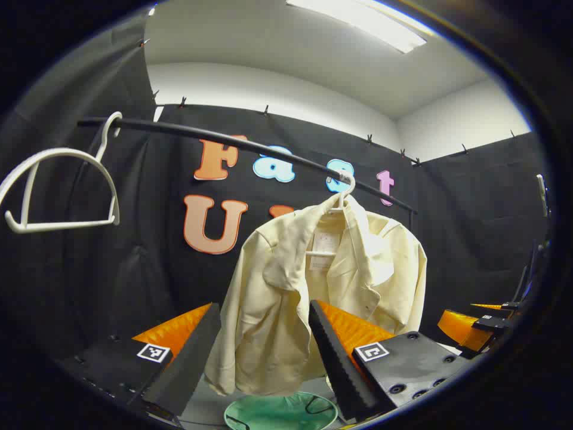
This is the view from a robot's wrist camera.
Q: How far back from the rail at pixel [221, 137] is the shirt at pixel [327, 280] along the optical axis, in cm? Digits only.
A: 10.0
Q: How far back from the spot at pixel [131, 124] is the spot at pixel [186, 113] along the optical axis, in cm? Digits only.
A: 74.3
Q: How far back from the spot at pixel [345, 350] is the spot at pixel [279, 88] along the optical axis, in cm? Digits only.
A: 117.6
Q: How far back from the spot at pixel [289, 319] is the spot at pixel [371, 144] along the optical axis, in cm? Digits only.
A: 83.5
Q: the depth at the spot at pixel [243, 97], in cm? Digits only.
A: 117.2
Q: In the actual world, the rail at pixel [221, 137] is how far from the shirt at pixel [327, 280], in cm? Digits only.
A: 33.4
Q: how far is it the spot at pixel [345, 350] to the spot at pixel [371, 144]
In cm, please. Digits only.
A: 139.0
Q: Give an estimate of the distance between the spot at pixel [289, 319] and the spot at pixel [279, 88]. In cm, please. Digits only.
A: 168.2
